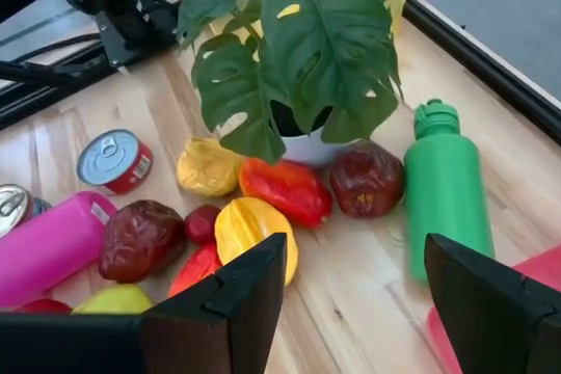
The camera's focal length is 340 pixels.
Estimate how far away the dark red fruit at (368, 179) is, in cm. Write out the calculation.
True span ~ 7.2 cm
Endpoints: (331, 185), (404, 174)
Apparent span = sqrt((404 - 331)**2 + (185 - 174)**2) = 74 px
Distance = focal length * true span / apparent span = 340 * 7.2 / 74 = 33.1 cm
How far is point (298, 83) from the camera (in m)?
0.22
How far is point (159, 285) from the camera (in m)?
0.37
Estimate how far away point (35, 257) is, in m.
0.35
